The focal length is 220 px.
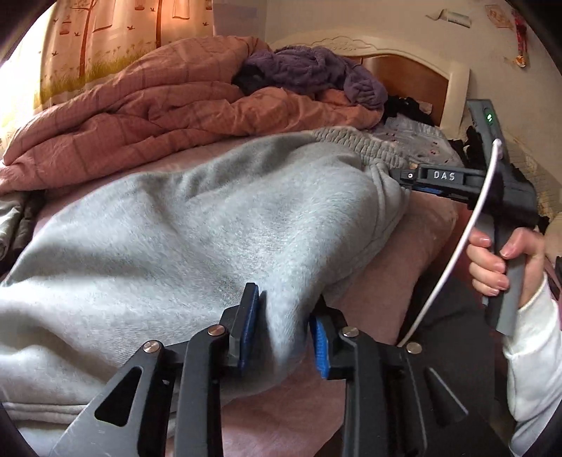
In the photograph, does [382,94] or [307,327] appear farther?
[382,94]

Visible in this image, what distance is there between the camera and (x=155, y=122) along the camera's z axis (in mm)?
377

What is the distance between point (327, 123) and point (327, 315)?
1.811ft

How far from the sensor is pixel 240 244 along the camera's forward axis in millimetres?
164

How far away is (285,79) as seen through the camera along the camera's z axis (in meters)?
0.588

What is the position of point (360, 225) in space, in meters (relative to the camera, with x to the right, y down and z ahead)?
(0.055, -0.006, 0.141)

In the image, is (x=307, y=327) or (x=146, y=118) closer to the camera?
(x=307, y=327)

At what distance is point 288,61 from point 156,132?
19.66 inches

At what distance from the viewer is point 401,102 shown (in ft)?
2.129

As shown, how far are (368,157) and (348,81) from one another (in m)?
0.572

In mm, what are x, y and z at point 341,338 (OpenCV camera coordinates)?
(24, 40, 75)

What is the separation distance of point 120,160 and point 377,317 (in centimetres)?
50.2

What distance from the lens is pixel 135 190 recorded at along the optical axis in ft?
0.630

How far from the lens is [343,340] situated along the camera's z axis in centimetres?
7.3

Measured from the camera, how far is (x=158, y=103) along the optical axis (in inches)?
13.75

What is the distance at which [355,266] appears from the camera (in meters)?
0.150

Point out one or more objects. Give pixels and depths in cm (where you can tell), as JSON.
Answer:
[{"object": "white cable", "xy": [467, 232]}, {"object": "pink bed sheet", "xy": [309, 397], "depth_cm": 10.8}, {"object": "tree-print curtain", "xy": [102, 39]}, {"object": "wooden headboard", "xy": [418, 81], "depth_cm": 71.4}, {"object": "purple garment", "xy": [316, 74], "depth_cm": 57.9}, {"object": "rumpled pink quilt", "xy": [141, 116], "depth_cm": 35.6}]

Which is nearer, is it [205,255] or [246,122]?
[205,255]
